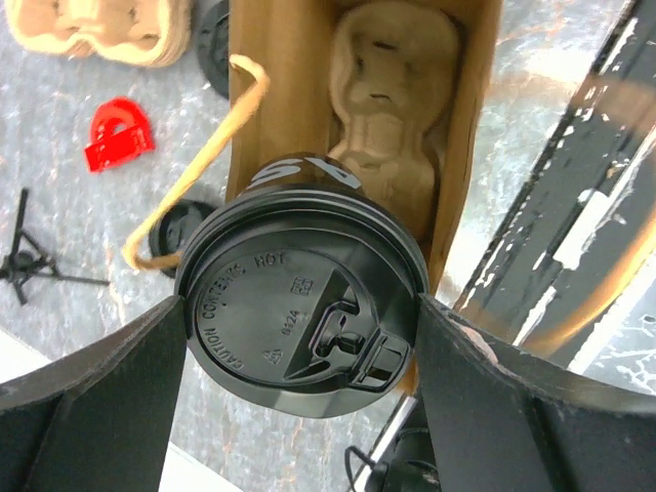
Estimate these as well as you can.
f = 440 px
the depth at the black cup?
Approx. 142mm.
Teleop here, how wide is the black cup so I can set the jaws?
Approx. 82mm.
